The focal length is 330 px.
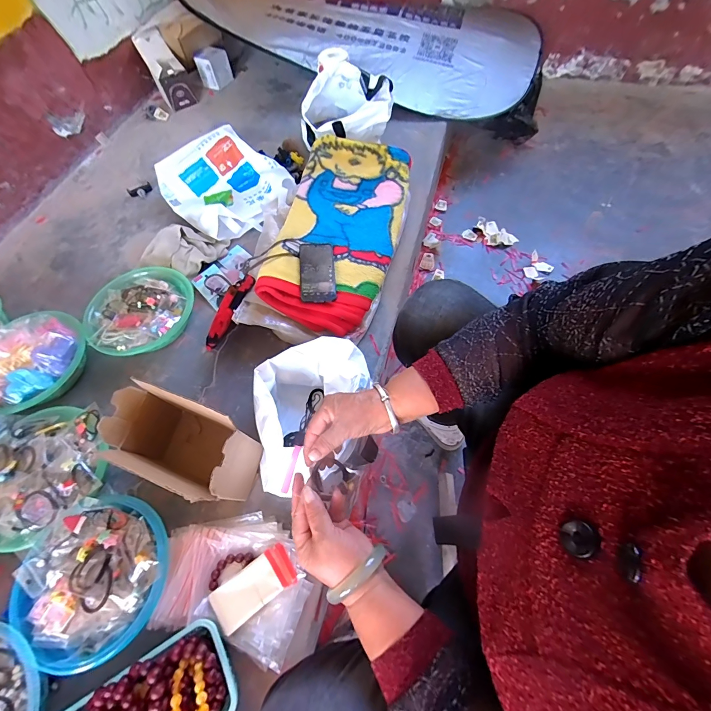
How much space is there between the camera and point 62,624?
1.570 feet

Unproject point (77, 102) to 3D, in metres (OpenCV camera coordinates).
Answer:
(-0.950, -0.862, 1.137)

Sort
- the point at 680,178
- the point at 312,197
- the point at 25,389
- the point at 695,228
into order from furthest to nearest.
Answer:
1. the point at 680,178
2. the point at 695,228
3. the point at 312,197
4. the point at 25,389

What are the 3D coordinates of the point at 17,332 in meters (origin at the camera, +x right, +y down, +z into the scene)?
(-0.735, -0.050, 0.723)

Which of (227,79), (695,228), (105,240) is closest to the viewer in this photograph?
(105,240)

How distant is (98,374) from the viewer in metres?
0.778

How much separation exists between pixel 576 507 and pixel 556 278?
3.379 feet

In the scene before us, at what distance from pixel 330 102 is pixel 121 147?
0.803 metres

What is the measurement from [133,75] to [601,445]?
1913 millimetres

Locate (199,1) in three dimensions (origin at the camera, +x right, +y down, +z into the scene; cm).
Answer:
(-57.6, -130.6, 123.0)

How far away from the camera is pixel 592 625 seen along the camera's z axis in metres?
0.193

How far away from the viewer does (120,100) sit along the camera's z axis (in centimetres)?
127.5

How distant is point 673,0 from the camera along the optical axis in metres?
1.224

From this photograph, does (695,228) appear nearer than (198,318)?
No

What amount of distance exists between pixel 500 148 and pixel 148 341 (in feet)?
4.955

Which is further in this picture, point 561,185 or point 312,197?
point 561,185

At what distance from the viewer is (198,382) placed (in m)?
0.728

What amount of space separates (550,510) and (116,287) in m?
0.949

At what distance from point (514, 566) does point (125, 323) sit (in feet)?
2.725

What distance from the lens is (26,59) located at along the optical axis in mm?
995

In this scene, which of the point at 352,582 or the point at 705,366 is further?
the point at 352,582

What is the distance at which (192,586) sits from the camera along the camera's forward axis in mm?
528

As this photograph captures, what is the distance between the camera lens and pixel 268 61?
1.402 meters
